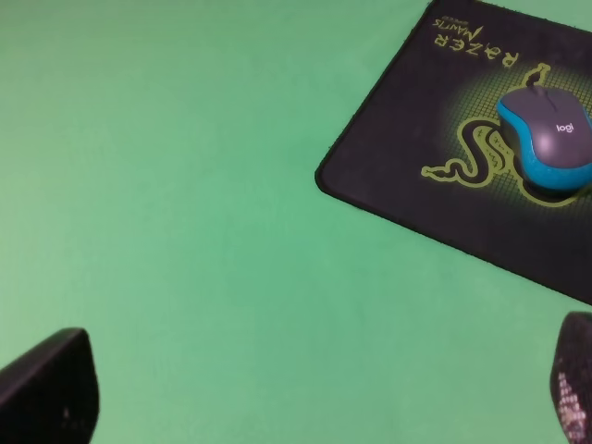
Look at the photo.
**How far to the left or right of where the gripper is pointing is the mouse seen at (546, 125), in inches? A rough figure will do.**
Right 7 inches

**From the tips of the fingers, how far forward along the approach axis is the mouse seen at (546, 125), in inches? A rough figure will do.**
11 inches

